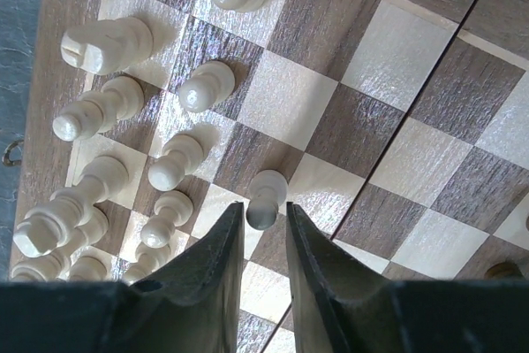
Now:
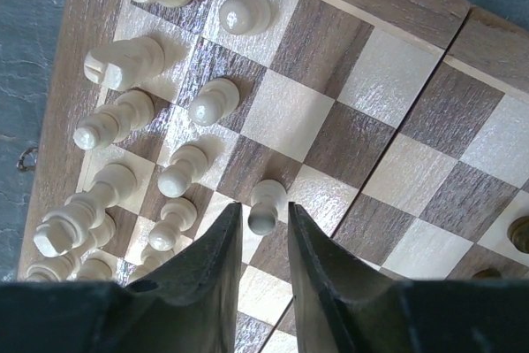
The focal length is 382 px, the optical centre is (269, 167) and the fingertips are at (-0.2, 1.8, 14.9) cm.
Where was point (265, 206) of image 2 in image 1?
[265, 199]
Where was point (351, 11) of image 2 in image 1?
out of view
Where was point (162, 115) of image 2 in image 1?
[153, 103]
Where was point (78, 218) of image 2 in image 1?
[62, 214]
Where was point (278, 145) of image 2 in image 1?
[278, 132]
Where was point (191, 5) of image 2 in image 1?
out of view
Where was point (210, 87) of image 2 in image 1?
[202, 70]
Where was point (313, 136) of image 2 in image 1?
[315, 122]
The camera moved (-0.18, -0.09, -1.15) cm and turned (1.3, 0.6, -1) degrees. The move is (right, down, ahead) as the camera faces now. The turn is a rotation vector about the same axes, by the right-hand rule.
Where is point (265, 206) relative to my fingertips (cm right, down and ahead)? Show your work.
In image 1: (265, 199)
Lens distortion: small
With the camera's turn undone = (265, 199) rotated by (-1.3, -0.6, 1) degrees = (260, 208)
Shift in x = 260 - 265 = -5 px, too small to triangulate
Estimated depth: about 15.1 cm
Right of the camera = (x - centre x) * depth / focal length = (265 - 269) * 15.1 / 382 = -0.2 cm
Down from the camera = (y - centre y) * depth / focal length = (206 - 167) * 15.1 / 382 = 1.5 cm
From the fingertips = (right, down, depth) - fingertips = (-0.2, 1.5, 15.1) - (-0.2, 1.8, 14.9) = (0.0, -0.3, 0.2) cm
Between the fingers? yes
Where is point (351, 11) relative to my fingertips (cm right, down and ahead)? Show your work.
In image 1: out of view, so can't triangulate
Estimated depth: about 14.0 cm
Right of the camera = (x - centre x) * depth / focal length = (351 - 269) * 14.0 / 382 = 3.0 cm
Down from the camera = (y - centre y) * depth / focal length = (11 - 167) * 14.0 / 382 = -5.7 cm
From the fingertips = (right, down, depth) - fingertips = (3.0, -5.7, 14.0) - (-0.2, 1.8, 14.9) = (3.2, -7.5, -0.9) cm
Between the fingers? no
